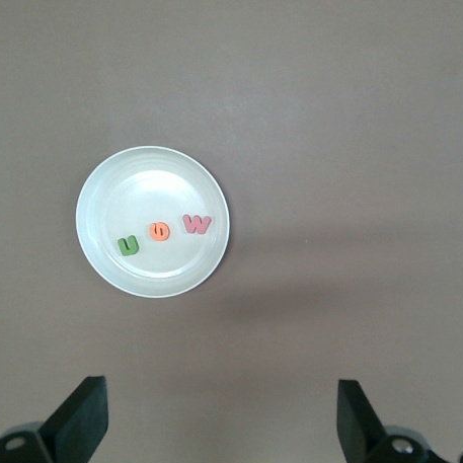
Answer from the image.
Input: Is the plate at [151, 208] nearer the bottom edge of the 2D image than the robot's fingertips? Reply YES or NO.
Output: NO.
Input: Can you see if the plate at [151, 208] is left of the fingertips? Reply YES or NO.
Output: YES.
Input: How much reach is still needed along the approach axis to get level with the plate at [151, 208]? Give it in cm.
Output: 37.2 cm ahead.
